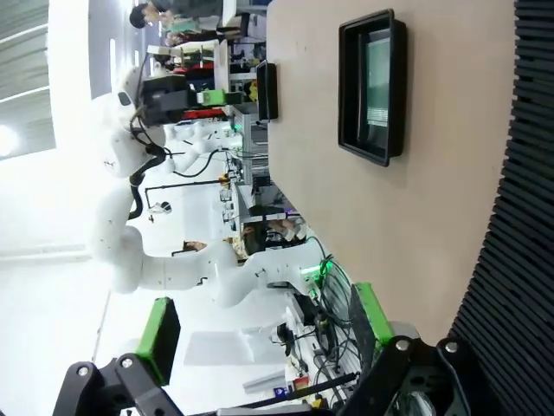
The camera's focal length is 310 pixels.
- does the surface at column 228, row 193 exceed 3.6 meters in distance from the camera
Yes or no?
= No.
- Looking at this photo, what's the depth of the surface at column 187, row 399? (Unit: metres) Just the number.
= 2.28
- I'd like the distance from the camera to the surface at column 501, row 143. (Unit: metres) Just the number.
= 0.22
